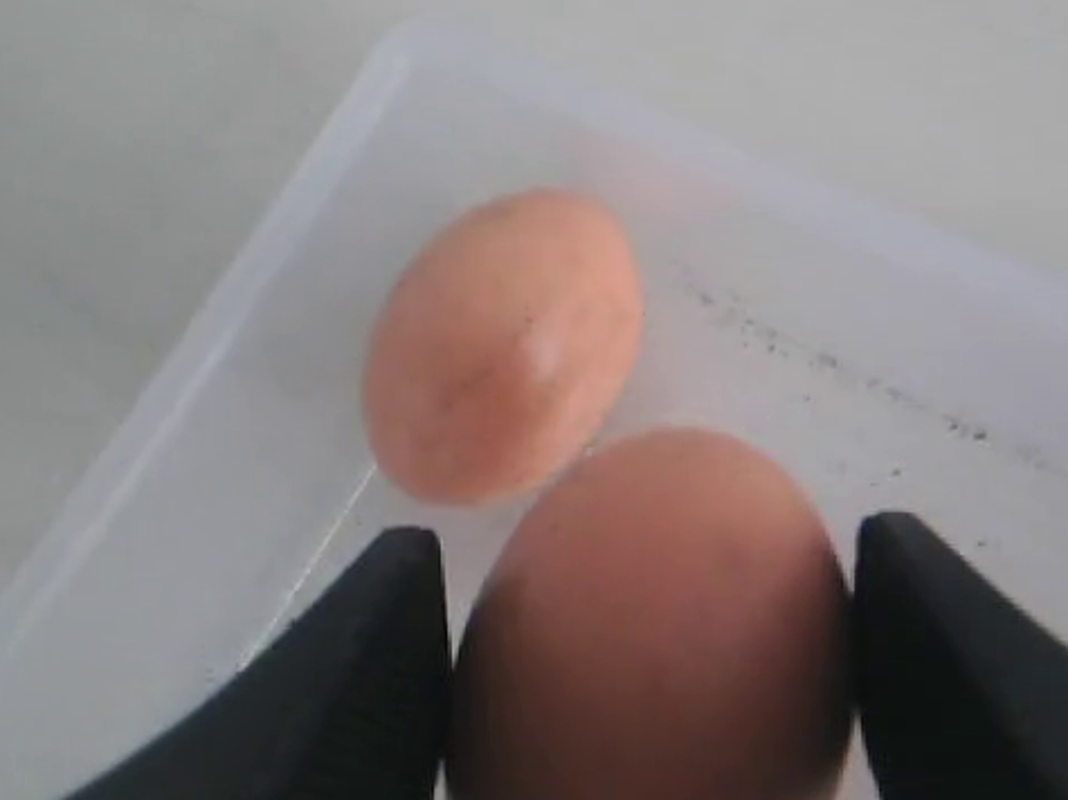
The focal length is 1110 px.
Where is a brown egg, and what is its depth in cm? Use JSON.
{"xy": [653, 711], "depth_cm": 9.9}
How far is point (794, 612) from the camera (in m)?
0.11
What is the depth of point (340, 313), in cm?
24.2
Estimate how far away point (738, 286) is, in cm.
22.4
